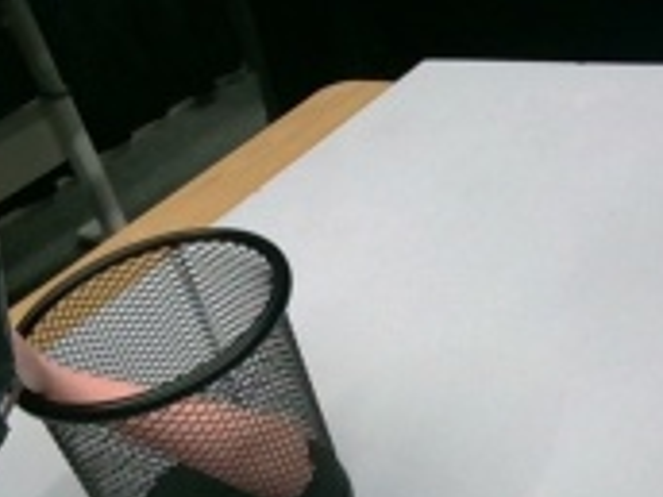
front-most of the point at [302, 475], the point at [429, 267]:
the point at [302, 475]
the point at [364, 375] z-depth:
35.5 cm
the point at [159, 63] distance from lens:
239.3 cm
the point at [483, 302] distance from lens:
37.6 cm
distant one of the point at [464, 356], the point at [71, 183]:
the point at [71, 183]
